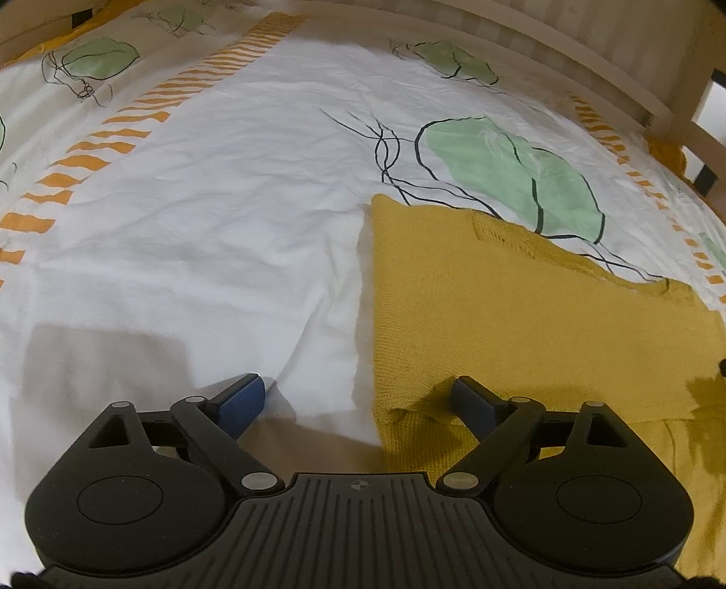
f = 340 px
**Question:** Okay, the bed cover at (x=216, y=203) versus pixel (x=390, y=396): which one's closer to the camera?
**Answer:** Pixel (x=390, y=396)

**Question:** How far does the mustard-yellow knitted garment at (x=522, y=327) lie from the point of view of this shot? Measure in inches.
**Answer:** 7.1 inches

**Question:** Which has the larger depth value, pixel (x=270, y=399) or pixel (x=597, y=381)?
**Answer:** Pixel (x=597, y=381)

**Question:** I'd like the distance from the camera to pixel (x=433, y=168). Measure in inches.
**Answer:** 12.2 inches

